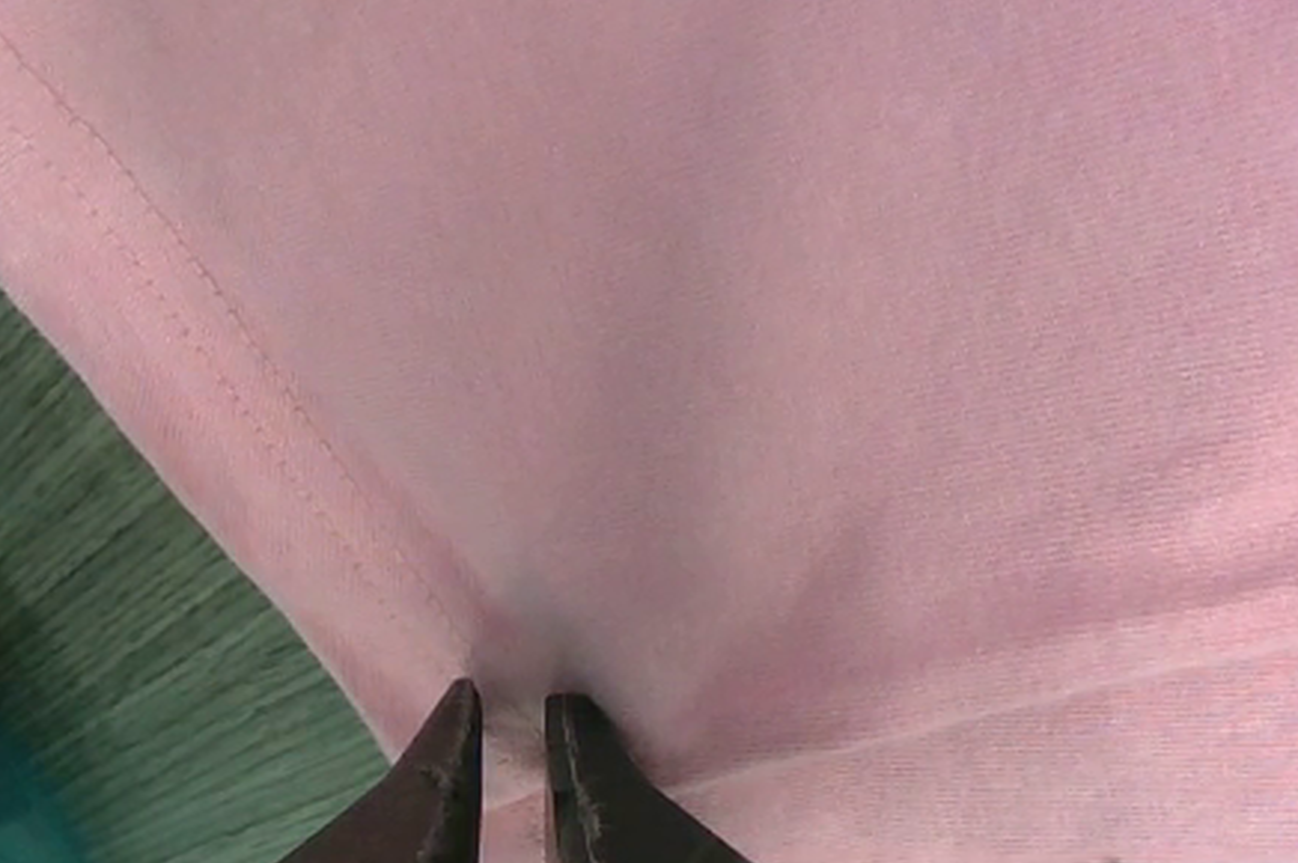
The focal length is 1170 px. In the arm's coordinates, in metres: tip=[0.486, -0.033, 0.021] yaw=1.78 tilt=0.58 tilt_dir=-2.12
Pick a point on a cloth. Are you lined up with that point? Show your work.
Cloth: pixel (784, 293)
Going straight down, the gripper lands at: (544, 684)
Offset right in the picture: about 0.026 m
Offset up in the picture: about 0.056 m
Picture right, in the arm's axes = (cos(yaw), sin(yaw)) = (cos(1.78), sin(1.78)) = (-0.208, 0.978)
Picture up, in the arm's axes = (-sin(yaw), cos(yaw)) = (-0.978, -0.208)
Move = offset right * picture right + offset up * picture up = 0.026 * (-0.208, 0.978) + 0.056 * (-0.978, -0.208) = (-0.060, 0.014) m
Target = tip + move = (0.486, -0.033) + (-0.060, 0.014) = (0.426, -0.019) m
Length of the move = sqrt((-0.060)^2 + 0.014^2) = 0.062 m
Lined up (within 0.02 m)? 0.062 >= 0.02, so no
